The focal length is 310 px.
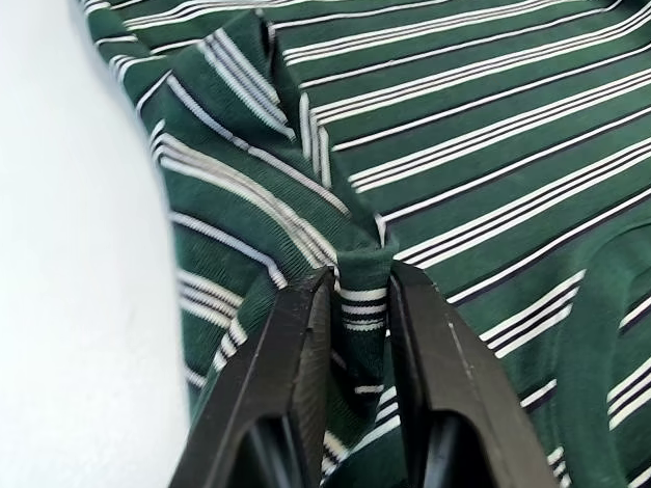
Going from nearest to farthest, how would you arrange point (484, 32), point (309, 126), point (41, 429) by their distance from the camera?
point (41, 429)
point (309, 126)
point (484, 32)

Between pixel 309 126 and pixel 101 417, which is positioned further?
pixel 309 126

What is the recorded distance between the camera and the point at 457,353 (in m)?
0.059

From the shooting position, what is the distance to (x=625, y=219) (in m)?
0.152

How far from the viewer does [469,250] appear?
13.9cm

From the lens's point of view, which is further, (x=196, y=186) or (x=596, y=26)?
(x=596, y=26)

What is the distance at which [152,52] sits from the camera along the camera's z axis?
0.169 meters

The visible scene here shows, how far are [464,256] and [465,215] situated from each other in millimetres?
21

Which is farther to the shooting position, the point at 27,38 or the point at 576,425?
the point at 27,38

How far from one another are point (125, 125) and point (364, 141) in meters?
0.121

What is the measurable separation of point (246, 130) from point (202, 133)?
0.018 metres

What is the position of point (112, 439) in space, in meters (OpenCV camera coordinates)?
(-0.073, 0.067, 0.106)

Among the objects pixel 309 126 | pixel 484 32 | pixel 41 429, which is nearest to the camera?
pixel 41 429

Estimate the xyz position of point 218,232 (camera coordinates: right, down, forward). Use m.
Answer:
(-0.041, -0.004, 0.121)

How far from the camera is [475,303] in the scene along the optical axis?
130 millimetres

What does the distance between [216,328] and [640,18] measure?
1.260 feet

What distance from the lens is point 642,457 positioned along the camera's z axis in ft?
0.367

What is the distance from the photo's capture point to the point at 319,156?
0.143 metres

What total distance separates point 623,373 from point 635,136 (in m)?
0.154

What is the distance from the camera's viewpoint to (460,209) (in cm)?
14.7

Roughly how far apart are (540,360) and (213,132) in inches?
6.50

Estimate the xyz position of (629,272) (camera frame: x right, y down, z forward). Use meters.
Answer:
(0.137, 0.013, 0.136)

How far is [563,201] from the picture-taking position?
15.2cm
